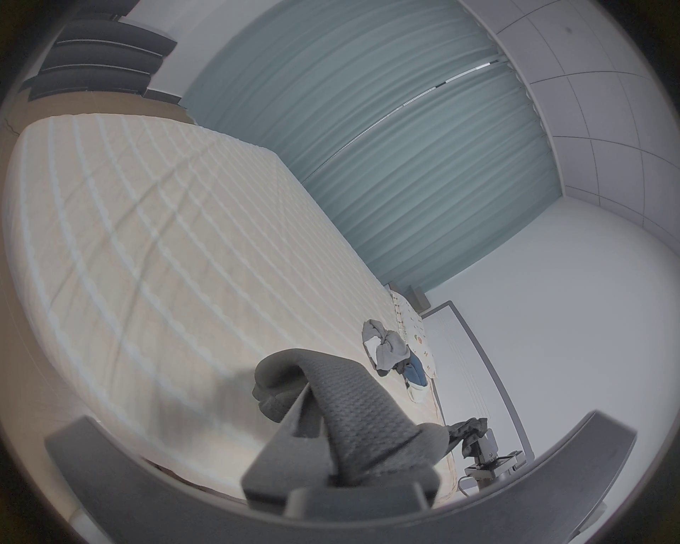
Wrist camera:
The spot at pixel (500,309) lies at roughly 118.0 centimeters from the camera.
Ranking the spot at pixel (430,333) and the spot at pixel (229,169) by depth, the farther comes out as the spot at pixel (430,333).
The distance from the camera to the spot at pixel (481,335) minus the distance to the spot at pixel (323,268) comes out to 37.2 centimeters.
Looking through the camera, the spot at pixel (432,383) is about 111.8 centimeters away.
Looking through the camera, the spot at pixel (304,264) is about 65.2 centimeters away.
